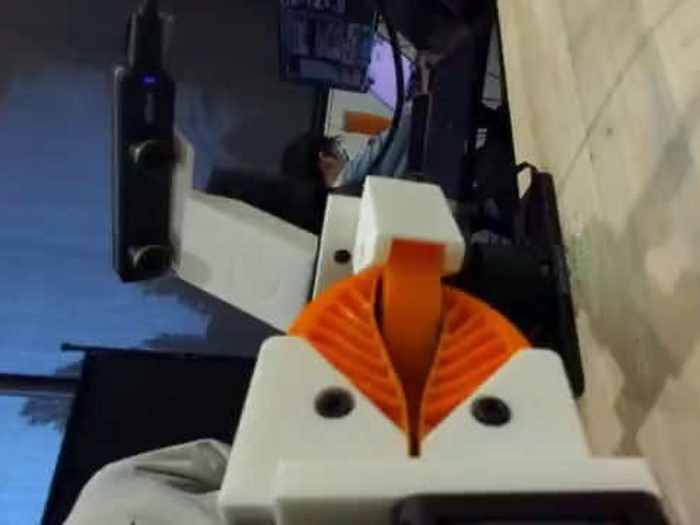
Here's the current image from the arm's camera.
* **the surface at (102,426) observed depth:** 1350 millimeters
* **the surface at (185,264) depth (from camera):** 307 millimeters
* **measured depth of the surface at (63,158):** 1810 millimeters
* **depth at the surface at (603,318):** 342 millimeters
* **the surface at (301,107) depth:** 1909 millimeters
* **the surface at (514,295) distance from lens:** 399 millimeters
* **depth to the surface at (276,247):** 278 millimeters
